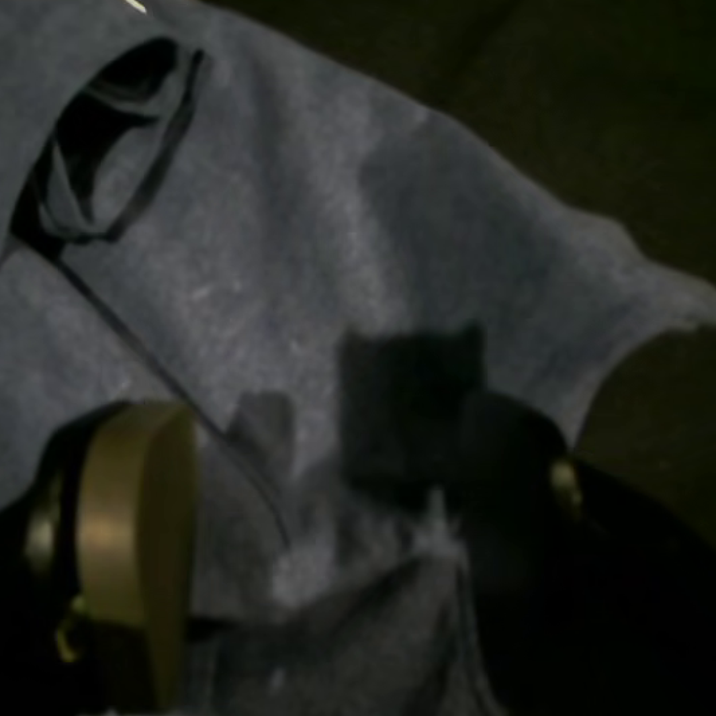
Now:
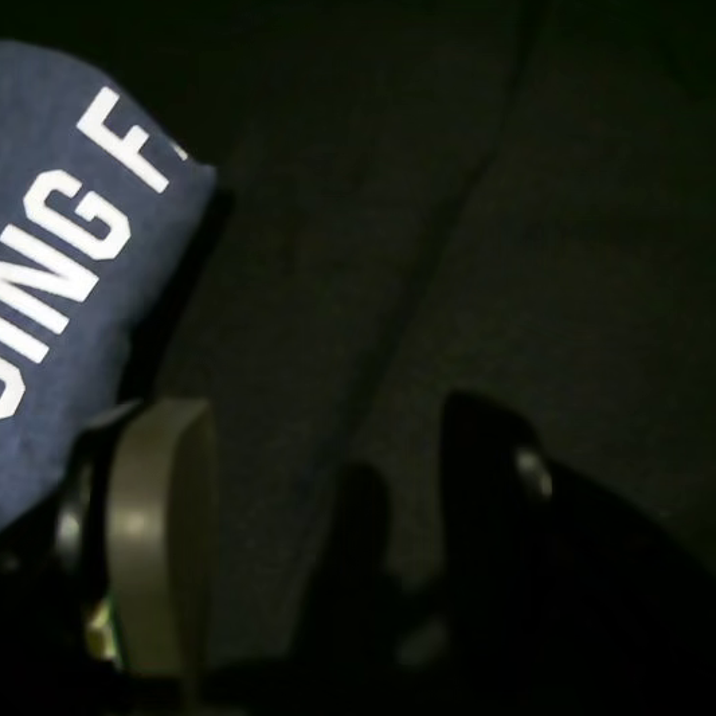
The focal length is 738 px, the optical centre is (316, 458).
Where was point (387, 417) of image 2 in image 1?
hidden
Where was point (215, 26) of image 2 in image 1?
out of view
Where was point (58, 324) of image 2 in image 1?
moved
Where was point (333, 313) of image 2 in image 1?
hidden
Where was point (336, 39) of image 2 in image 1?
out of view
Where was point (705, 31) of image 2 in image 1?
out of view
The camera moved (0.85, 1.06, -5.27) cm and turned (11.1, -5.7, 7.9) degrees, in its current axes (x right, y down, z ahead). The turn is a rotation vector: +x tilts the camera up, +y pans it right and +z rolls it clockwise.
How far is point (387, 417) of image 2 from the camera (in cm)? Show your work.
Same point in image 1: hidden, so can't triangulate
Depth ≈ 27.7 cm
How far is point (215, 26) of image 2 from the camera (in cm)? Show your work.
Same point in image 1: out of view, so can't triangulate
Depth ≈ 32.2 cm
